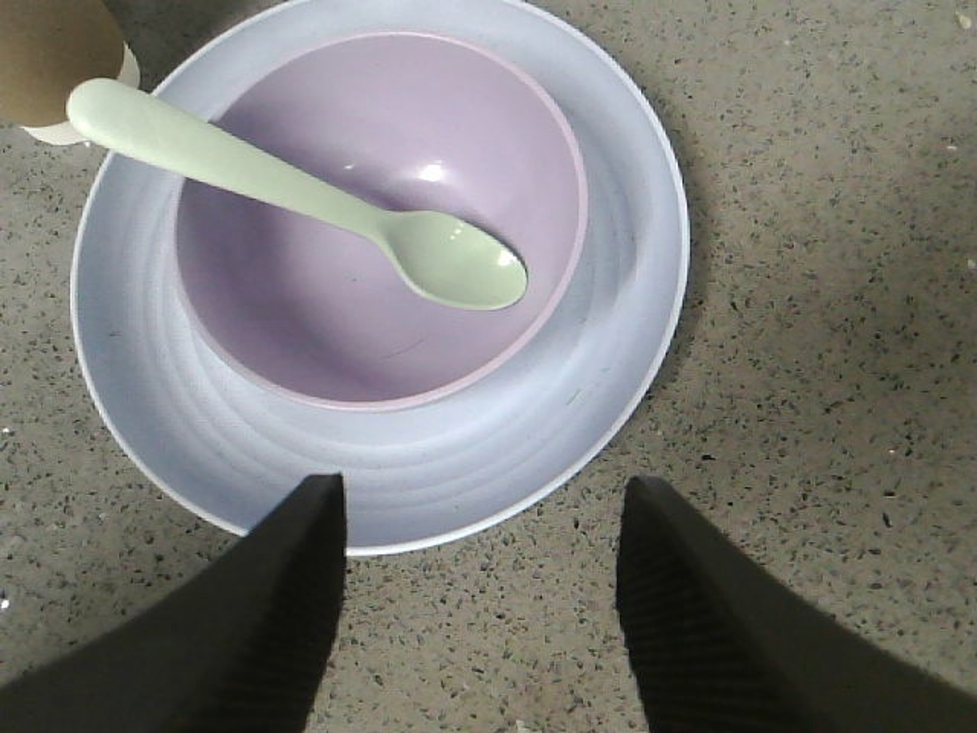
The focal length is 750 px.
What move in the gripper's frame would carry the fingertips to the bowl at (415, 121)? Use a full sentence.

It's 1.0 inches to the left, 1.8 inches up and 7.7 inches forward.

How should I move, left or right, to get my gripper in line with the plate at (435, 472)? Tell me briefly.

Left!

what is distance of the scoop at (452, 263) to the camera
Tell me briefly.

10.7 inches.

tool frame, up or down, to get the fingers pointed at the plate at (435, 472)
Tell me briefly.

Move down.

